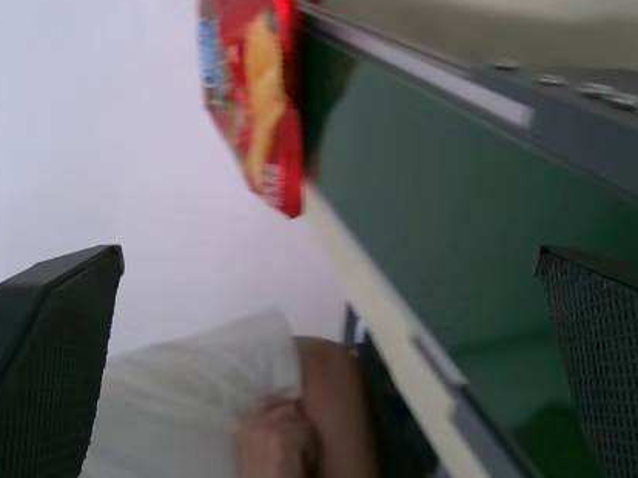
Would the spot at (589, 350) be farther from the viewpoint than the spot at (401, 70)? (Y/N) -> N
depth of the spot at (458, 336) -> 7.8 inches
closest to cam between the spot at (290, 8) and the spot at (33, 287)? -> the spot at (33, 287)
In this image, is the spot at (577, 377) over 6 inches away from the camera? (Y/N) -> N
Depth of the spot at (618, 191) from the viewer? -> 5.4 inches
Tell me how far it is between the spot at (618, 191) and the spot at (33, 287). -> 4.7 inches
Distance from the spot at (589, 350) to the spot at (401, 70)? -> 6.3 inches
